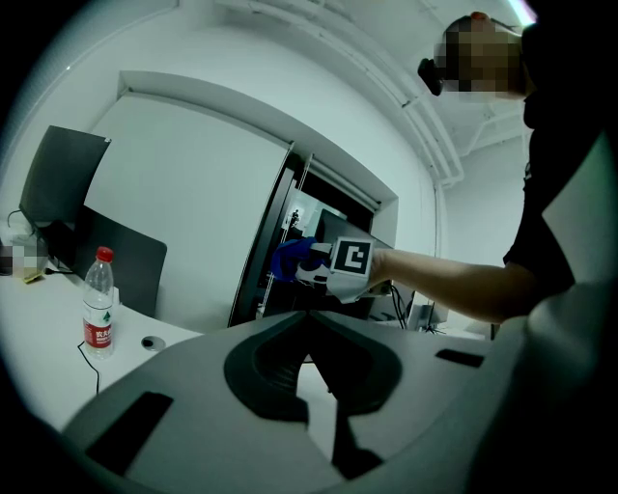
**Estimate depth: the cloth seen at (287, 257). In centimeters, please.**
28.6 centimeters

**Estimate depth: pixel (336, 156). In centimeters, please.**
80.8 centimeters

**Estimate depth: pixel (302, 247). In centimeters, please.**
28.5 centimeters

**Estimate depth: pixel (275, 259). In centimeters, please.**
28.8 centimeters

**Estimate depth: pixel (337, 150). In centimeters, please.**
76.6 centimeters

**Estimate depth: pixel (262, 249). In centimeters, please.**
73.8 centimeters

